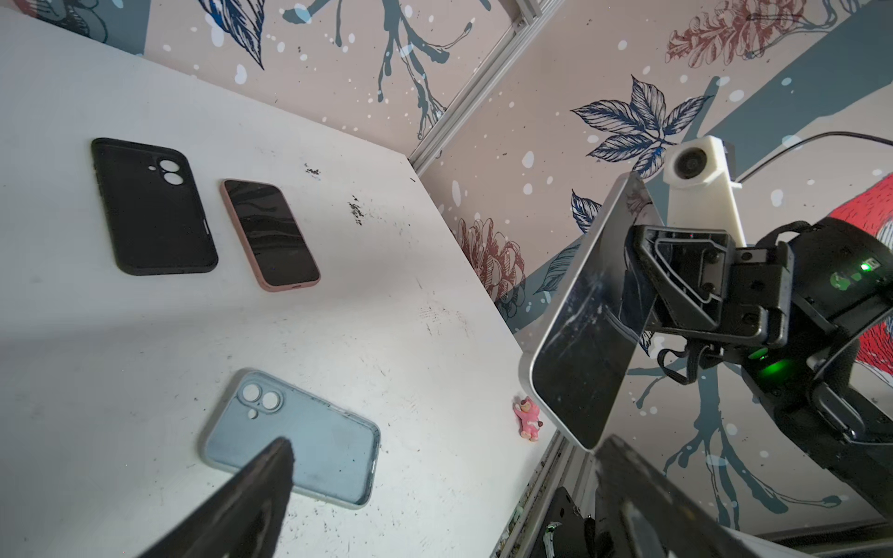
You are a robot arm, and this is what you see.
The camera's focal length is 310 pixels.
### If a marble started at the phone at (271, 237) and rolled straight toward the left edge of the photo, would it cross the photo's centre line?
no

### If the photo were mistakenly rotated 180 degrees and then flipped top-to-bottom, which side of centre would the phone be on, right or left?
right

